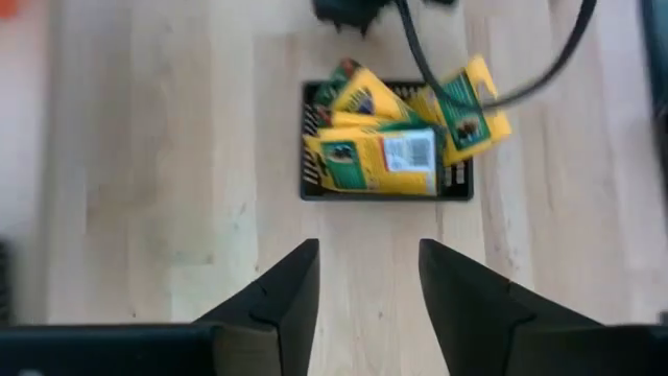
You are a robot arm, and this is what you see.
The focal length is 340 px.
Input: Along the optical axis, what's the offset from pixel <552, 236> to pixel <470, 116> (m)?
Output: -0.06
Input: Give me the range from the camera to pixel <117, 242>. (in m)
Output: 0.36
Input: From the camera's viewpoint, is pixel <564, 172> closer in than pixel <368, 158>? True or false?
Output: False
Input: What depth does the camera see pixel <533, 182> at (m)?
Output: 0.35
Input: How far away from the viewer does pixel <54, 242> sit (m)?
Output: 0.37
